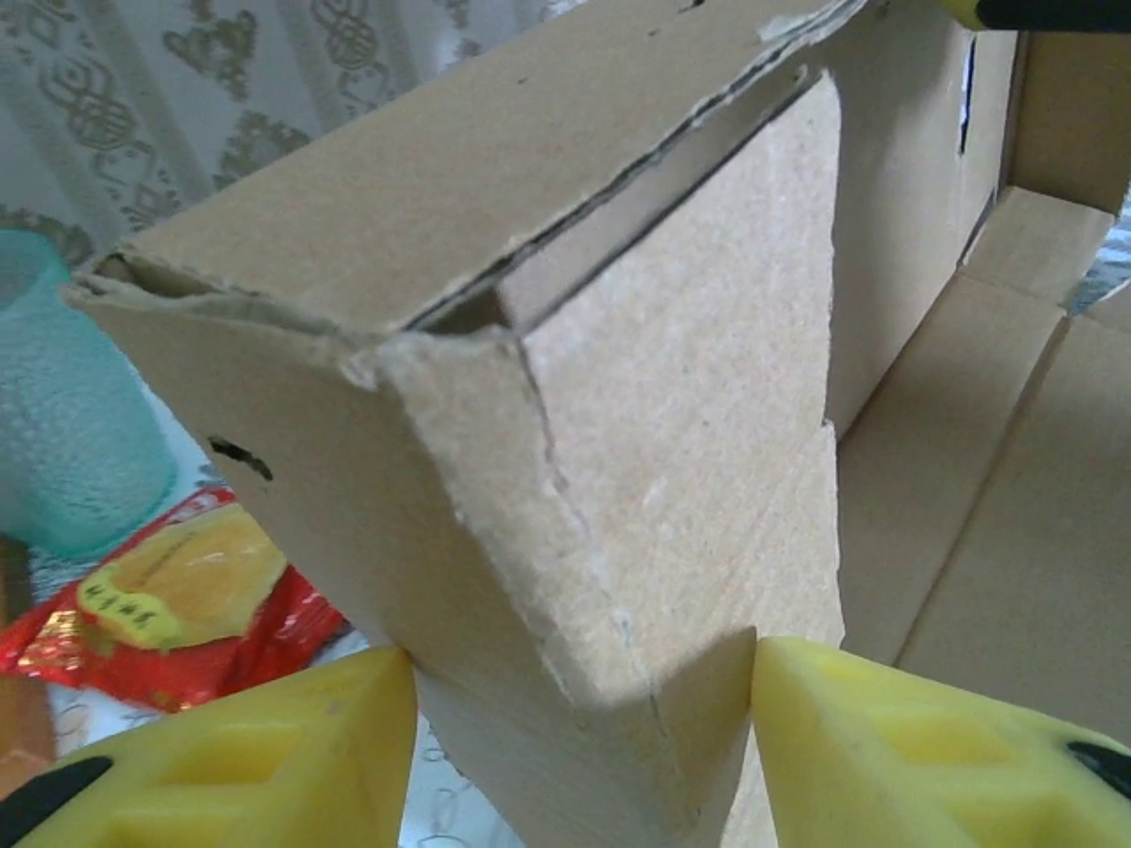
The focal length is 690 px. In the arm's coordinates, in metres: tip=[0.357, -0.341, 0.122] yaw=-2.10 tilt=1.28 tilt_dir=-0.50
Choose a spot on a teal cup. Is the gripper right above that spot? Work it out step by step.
Teal cup: pixel (53, 416)
Going straight down, the gripper lands at: (584, 676)
Error right in the picture ≈ -0.165 m
Error up in the picture ≈ 0.110 m
Picture right, in the arm's axes = (cos(yaw), sin(yaw)) = (cos(-2.10), sin(-2.10)) = (-0.505, -0.863)
Picture up, in the arm's axes = (-sin(yaw), cos(yaw)) = (0.863, -0.505)
Move = error right × picture right + error up × picture up = -0.165 × (-0.505, -0.863) + 0.110 × (0.863, -0.505) = (0.178, 0.087) m
Goal = tip + move = (0.357, -0.341) + (0.178, 0.087) = (0.535, -0.254) m
Distance to move = √(0.178² + 0.087²) = 0.198 m
Lined up (within 0.02 m)? 0.198 ≥ 0.02, so no
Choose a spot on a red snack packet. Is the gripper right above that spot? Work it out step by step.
Red snack packet: pixel (177, 610)
Going straight down, the gripper lands at: (584, 676)
Error right in the picture ≈ -0.125 m
Error up in the picture ≈ 0.063 m
Picture right, in the arm's axes = (cos(yaw), sin(yaw)) = (cos(-2.10), sin(-2.10)) = (-0.505, -0.863)
Picture up, in the arm's axes = (-sin(yaw), cos(yaw)) = (0.863, -0.505)
Move = error right × picture right + error up × picture up = -0.125 × (-0.505, -0.863) + 0.063 × (0.863, -0.505) = (0.117, 0.076) m
Goal = tip + move = (0.357, -0.341) + (0.117, 0.076) = (0.474, -0.265) m
Distance to move = √(0.117² + 0.076²) = 0.140 m
Lined up (within 0.02 m)? 0.140 ≥ 0.02, so no
